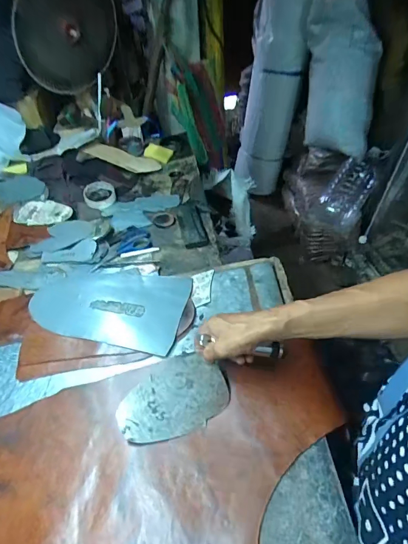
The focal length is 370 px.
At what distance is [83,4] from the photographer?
1.02m

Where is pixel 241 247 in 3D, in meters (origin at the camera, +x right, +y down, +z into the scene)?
(0.121, -0.079, 1.167)

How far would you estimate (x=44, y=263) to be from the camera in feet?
2.76

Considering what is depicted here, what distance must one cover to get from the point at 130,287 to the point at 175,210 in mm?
314

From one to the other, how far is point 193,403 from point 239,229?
74.8 centimetres

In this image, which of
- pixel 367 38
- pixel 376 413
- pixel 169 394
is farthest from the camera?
pixel 367 38

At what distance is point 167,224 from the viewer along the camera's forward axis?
89.4 centimetres

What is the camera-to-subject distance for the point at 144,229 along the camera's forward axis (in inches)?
34.76

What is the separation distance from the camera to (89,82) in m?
1.25

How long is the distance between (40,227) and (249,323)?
2.162 feet

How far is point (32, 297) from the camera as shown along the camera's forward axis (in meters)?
0.77

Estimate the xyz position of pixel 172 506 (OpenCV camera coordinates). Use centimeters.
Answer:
(-3.9, 29.4, 45.7)

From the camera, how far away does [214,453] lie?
494 mm

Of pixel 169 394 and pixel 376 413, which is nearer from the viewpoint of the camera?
pixel 376 413

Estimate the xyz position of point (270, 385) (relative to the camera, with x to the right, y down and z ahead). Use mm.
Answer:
(96, 164, 527)

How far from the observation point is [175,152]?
1.15 meters

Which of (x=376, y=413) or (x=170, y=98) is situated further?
(x=170, y=98)

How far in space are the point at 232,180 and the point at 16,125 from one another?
70.1 cm

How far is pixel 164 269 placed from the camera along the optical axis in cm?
78.6

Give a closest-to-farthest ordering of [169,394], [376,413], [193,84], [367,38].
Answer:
[376,413]
[169,394]
[193,84]
[367,38]

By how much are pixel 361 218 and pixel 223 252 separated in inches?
40.10

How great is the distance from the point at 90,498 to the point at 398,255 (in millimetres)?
1790

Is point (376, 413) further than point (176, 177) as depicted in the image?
No
